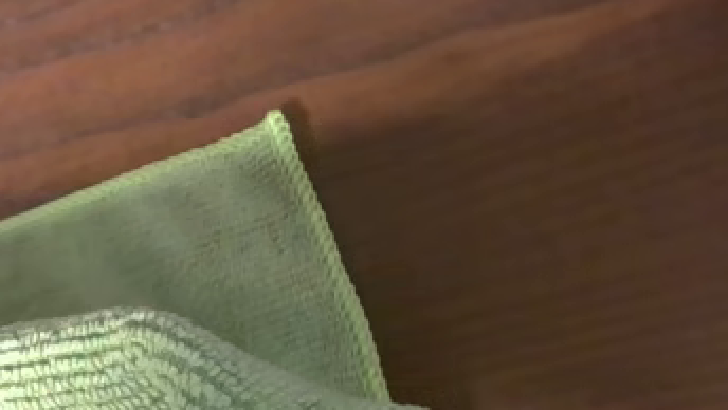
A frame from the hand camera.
**What's the camera's distance to the point at (432, 341)? Round it.**
It's 15 centimetres away.

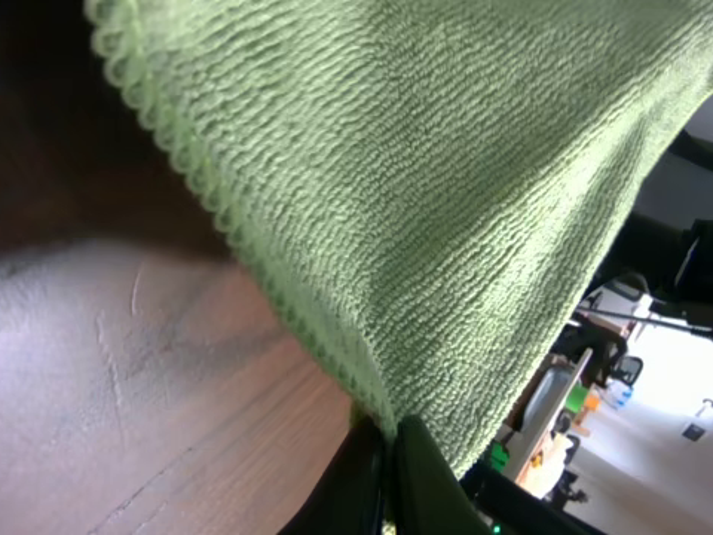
**What's the camera's distance to the point at (614, 467)? Round it.**
It's 342 centimetres away.

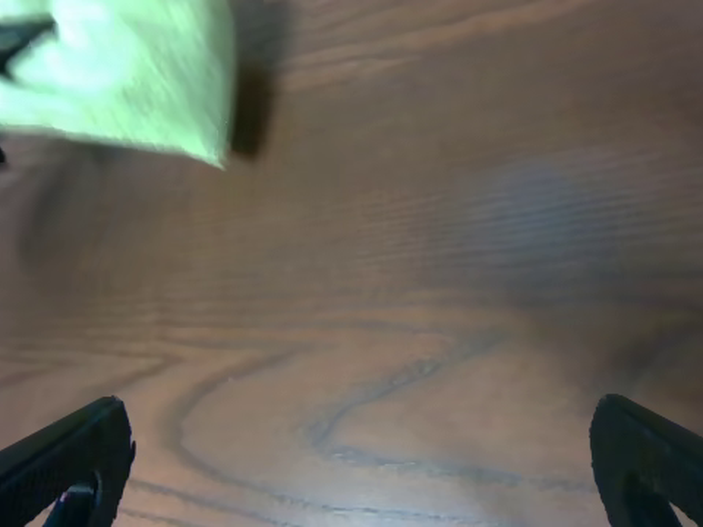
**What's the camera's distance to the point at (702, 287)? Round it.**
It's 20 centimetres away.

